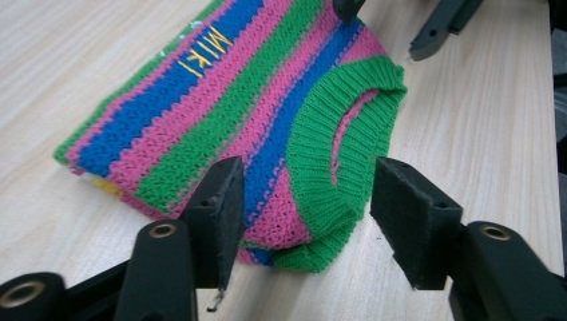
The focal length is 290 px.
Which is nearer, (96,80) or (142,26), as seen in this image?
(96,80)

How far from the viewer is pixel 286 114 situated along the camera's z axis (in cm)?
15.3

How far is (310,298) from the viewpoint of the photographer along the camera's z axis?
12.8 centimetres

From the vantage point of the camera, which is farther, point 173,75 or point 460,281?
point 173,75

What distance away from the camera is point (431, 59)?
8.17 inches

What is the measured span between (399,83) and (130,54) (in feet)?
0.537

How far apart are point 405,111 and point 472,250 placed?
135mm

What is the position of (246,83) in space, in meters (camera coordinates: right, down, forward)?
(-0.020, -0.041, 0.155)

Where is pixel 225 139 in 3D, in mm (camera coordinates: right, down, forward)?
(-28, -10, 138)

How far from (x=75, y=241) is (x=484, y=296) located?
149 millimetres

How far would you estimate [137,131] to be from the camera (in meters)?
0.126

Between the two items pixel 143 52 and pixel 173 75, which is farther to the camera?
pixel 143 52

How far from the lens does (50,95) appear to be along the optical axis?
0.516ft

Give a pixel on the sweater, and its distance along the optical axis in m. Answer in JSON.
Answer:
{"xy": [281, 134], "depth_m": 0.145}

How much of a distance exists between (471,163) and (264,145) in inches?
4.92

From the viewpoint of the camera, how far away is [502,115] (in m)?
0.191

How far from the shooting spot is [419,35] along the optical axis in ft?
0.460

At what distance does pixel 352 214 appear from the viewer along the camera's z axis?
0.430 ft
